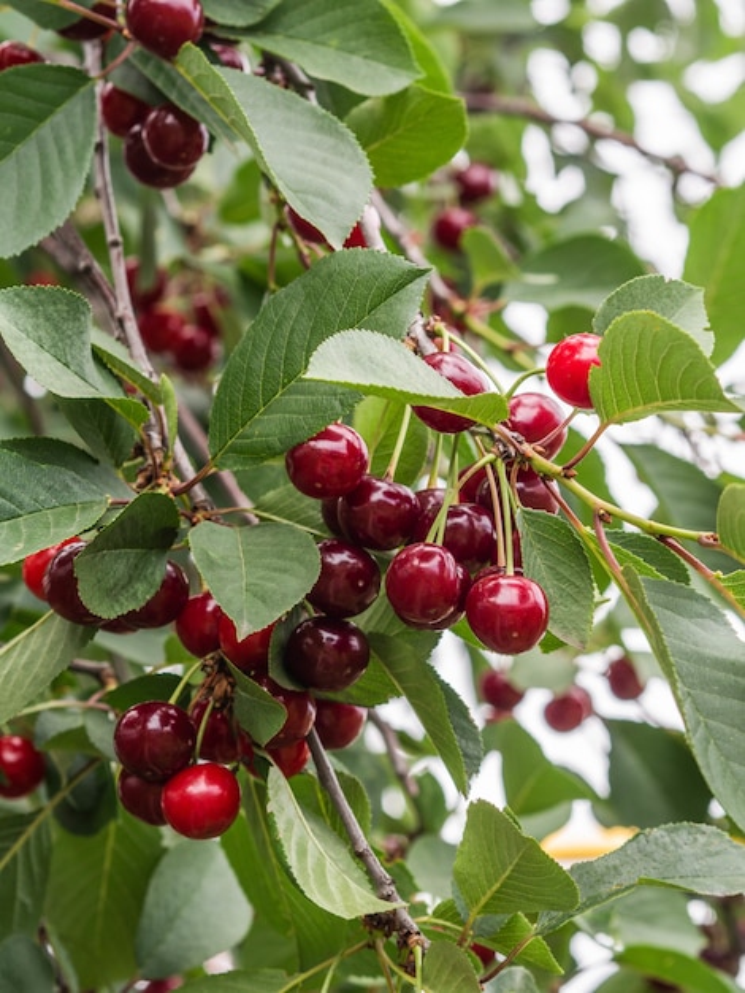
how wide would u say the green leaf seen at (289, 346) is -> 3.1 cm
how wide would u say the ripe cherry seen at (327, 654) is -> 2.0 cm
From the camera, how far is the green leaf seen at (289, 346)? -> 43.7 cm
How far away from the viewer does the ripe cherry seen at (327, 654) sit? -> 43.1 cm
